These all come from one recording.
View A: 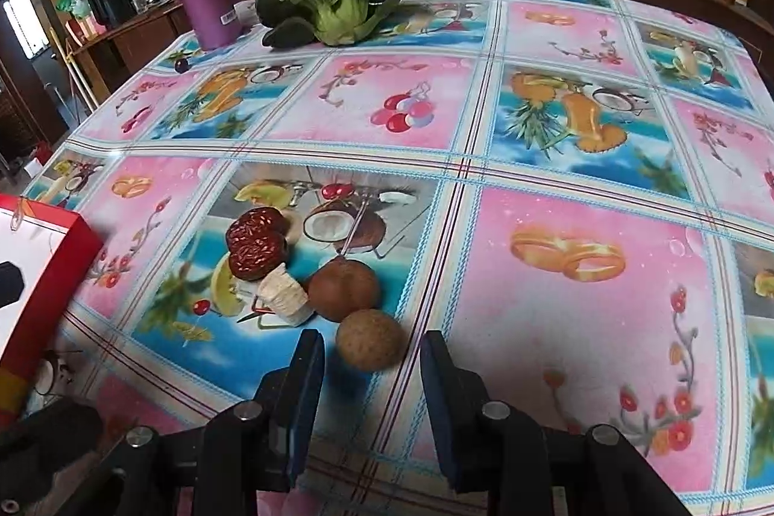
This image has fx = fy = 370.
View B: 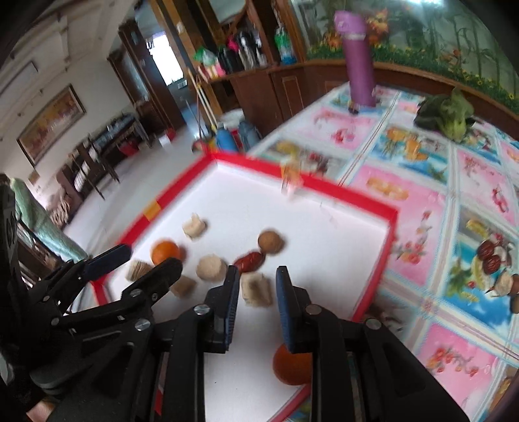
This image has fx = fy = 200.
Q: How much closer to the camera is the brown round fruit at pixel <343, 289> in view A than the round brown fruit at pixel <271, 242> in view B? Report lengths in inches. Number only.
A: 1.6
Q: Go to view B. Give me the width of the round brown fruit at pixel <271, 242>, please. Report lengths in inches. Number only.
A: 0.9
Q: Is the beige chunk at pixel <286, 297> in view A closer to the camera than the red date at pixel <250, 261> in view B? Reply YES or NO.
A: YES
